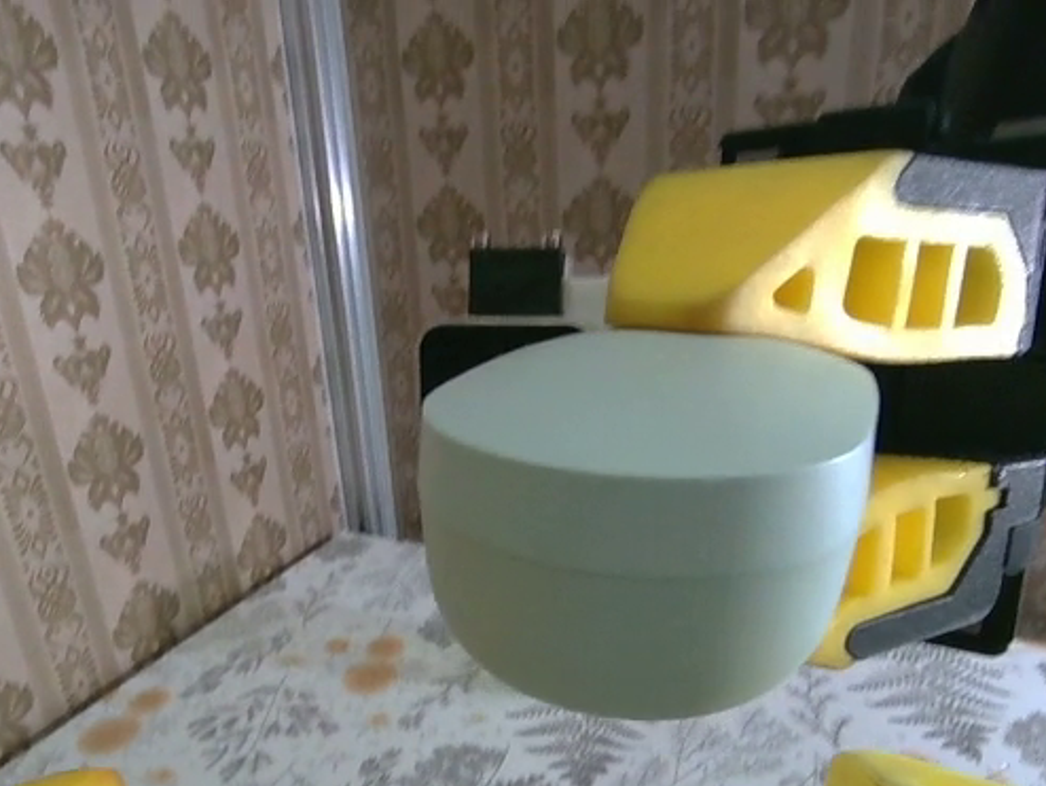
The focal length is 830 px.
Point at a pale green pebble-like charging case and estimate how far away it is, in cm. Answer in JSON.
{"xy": [642, 494], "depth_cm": 5.8}
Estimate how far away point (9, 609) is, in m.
0.55
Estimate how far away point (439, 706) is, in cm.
56.7
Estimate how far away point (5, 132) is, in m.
0.51
